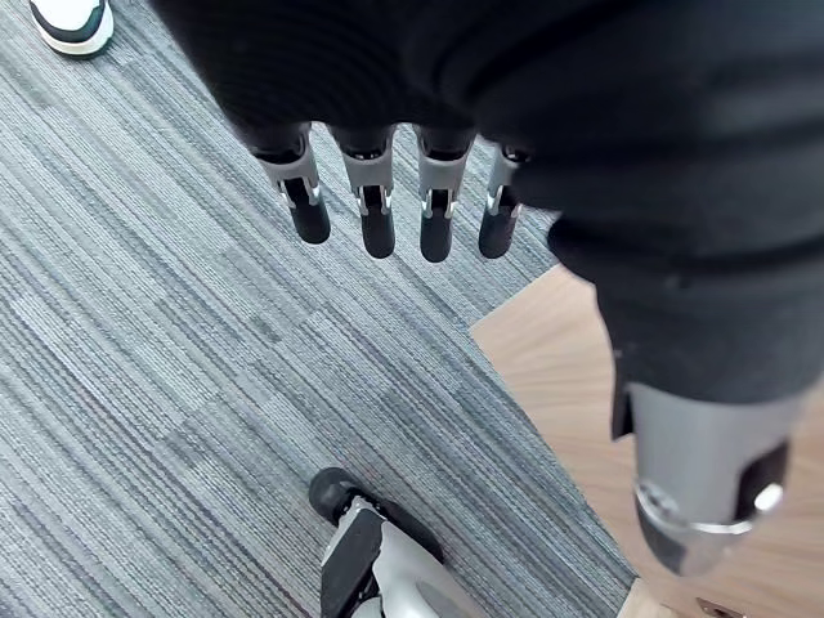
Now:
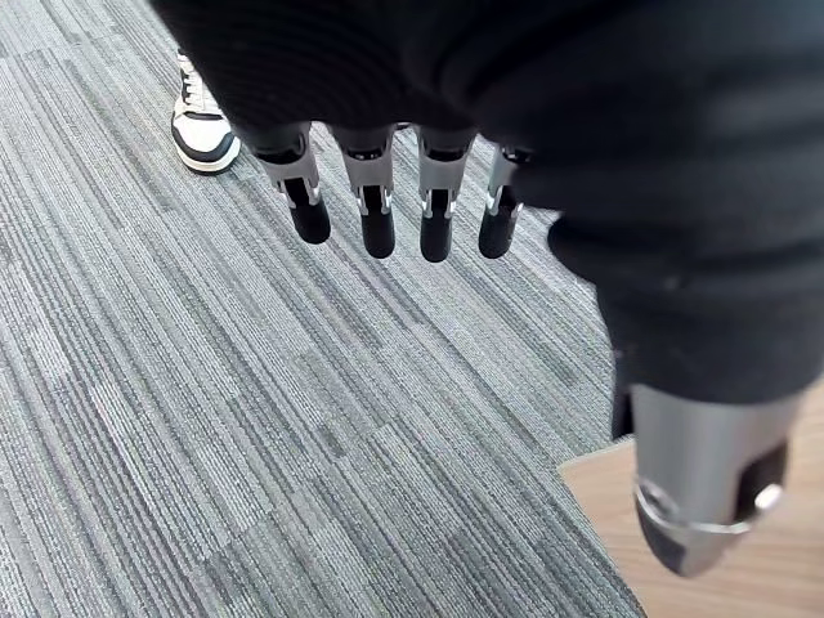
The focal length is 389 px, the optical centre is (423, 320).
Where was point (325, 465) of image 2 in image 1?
[262, 350]
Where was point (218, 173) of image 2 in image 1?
[92, 56]
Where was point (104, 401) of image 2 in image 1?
[30, 312]
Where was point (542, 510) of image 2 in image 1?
[460, 367]
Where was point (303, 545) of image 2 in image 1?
[252, 415]
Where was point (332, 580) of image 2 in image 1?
[283, 438]
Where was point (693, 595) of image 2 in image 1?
[564, 408]
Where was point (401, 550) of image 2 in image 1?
[340, 410]
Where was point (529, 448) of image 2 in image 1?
[449, 319]
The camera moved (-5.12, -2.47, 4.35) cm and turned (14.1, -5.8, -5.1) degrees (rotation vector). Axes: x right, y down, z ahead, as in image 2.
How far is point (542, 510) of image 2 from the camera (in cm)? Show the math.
In image 1: (460, 367)
Lens distortion: small
With the camera's turn undone = (460, 367) rotated by (-14.1, 5.8, 5.1) degrees = (495, 476)
Shift in x = 495 - 542 = -47 px
Pixels from centre = 495 - 423 = 72 px
Depth = (focal length × move right - pixels from centre × move ahead) / shift = (389 × (-5.12) - 72 × 4.35) / (-47) = (-1991.68 - 313.2) / (-47) = -2304.88 / (-47) = 49.0 cm
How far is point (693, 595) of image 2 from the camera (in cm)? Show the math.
In image 1: (564, 408)
Lens distortion: small
With the camera's turn undone = (564, 408) rotated by (-14.1, 5.8, 5.1) degrees = (613, 540)
Shift in x = 613 - 693 = -80 px
Pixels from centre = 613 - 423 = 190 px
Depth = (focal length × move right - pixels from centre × move ahead) / shift = (389 × (-5.12) - 190 × 4.35) / (-80) = (-1991.68 - 826.5) / (-80) = -2818.18 / (-80) = 35.2 cm
